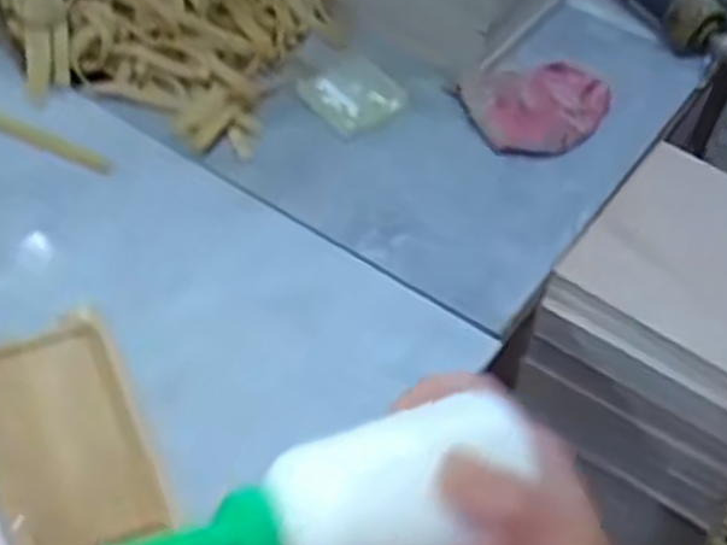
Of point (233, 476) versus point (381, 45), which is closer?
point (233, 476)

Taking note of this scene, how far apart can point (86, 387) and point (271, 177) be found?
228mm

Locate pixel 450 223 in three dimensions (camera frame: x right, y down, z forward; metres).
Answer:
(0.066, -0.036, 0.648)

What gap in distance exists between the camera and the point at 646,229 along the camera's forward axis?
25.86 inches

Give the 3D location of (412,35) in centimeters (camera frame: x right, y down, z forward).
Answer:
(4.5, -21.0, 77.6)

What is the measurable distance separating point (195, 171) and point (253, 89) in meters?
0.095

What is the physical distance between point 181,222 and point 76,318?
124 mm

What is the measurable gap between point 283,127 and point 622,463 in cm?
39.9

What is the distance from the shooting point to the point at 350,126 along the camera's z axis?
28.52 inches

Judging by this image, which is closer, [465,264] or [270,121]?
[465,264]

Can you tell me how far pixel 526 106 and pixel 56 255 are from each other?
381 millimetres

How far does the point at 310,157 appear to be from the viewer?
0.697 m

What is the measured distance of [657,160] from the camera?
70.1cm

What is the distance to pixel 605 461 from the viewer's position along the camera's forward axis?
72.7cm

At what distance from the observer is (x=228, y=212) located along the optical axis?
2.166 feet

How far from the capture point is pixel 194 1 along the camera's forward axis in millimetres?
772

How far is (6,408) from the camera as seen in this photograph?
0.529 metres

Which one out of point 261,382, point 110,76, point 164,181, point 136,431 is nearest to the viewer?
point 136,431

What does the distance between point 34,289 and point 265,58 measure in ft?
0.971

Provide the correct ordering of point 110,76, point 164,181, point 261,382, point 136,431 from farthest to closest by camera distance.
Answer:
point 110,76
point 164,181
point 261,382
point 136,431

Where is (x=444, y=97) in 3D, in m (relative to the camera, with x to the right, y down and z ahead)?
(0.072, -0.152, 0.756)

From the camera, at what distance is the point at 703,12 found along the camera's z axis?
78.0cm

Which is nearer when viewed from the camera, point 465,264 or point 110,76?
point 465,264
